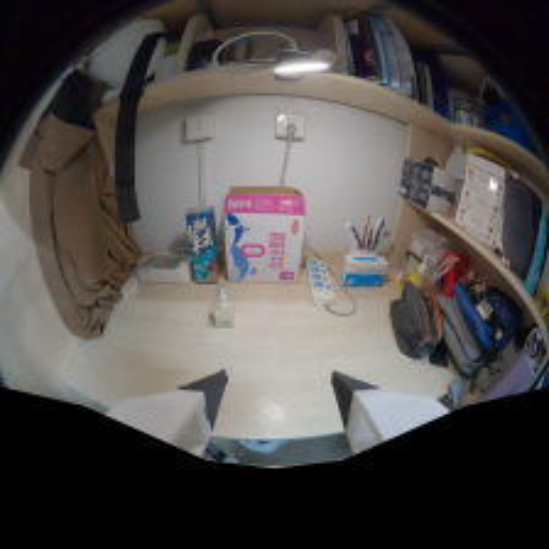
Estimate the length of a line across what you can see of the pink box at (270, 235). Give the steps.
Real size: about 22.0 cm
Edge pixels: (224, 235), (302, 235)
Apparent size = 302 - 224 = 78 px
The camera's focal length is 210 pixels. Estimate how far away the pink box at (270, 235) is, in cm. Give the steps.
Distance = focal length * real size / apparent size = 210 * 22.0 / 78 = 59.2 cm
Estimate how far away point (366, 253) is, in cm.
66.6
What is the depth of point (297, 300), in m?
0.62
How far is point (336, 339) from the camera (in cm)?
49.4
